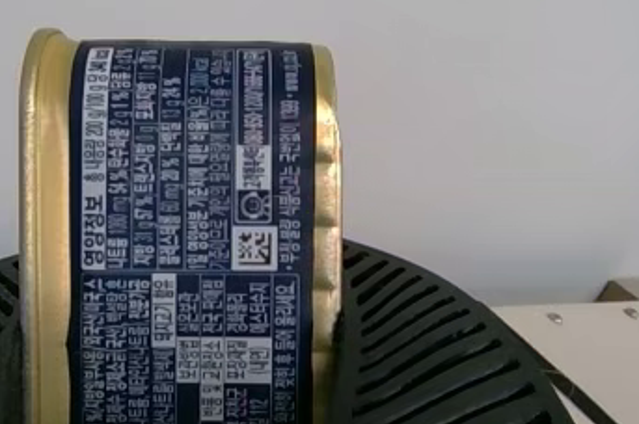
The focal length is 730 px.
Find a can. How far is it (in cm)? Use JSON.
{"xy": [183, 160], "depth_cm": 10.3}
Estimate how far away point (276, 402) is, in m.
0.104
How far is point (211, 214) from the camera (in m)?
0.103
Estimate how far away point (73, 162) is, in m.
0.102
